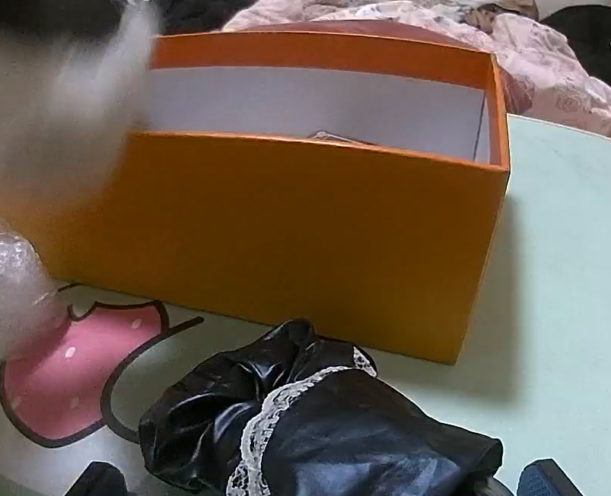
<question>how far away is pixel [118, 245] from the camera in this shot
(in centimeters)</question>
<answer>15.1 cm</answer>
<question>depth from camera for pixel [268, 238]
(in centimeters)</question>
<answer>12.9 cm</answer>
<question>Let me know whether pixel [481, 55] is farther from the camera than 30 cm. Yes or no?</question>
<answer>no</answer>
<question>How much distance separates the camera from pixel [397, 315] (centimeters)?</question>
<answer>13.3 cm</answer>
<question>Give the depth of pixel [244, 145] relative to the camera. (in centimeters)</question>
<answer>11.2 cm</answer>
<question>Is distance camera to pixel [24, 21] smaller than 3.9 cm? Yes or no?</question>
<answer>no</answer>
